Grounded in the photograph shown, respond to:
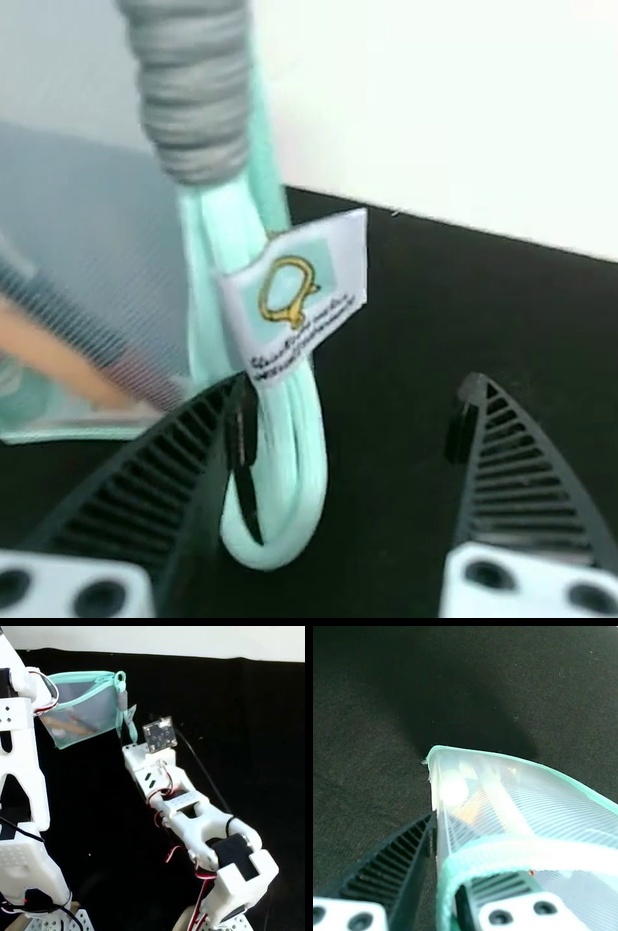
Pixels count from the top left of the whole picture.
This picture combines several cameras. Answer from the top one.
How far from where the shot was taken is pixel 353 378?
29.4cm

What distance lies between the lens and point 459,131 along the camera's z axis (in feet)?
1.000

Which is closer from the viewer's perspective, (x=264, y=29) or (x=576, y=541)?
(x=576, y=541)

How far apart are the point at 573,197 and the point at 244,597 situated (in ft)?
0.795

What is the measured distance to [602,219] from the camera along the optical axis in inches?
11.93

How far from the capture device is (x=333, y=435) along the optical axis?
0.266m

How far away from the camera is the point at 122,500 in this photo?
93 mm

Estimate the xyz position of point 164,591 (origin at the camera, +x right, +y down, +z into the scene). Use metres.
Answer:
(-0.020, 0.039, 0.080)

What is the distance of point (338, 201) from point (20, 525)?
0.239 metres

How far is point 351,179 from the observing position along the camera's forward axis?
0.348 meters

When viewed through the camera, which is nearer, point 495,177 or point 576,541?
point 576,541

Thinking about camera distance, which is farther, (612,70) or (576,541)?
(612,70)

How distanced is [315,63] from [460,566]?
28.8 cm

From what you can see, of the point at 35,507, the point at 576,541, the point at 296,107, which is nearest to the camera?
the point at 576,541

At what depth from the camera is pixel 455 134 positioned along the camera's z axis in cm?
30.6

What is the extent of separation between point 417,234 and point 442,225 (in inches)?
0.60

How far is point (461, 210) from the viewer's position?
1.088 feet

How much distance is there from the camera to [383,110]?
12.38 inches

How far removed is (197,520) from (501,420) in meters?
0.062

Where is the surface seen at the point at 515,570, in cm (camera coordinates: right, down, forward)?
(2.7, 3.4, 7.8)

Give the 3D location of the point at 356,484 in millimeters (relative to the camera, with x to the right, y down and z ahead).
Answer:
(20, 73, 246)

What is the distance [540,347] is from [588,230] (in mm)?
67

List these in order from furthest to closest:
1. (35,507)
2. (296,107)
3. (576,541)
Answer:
(296,107) → (35,507) → (576,541)
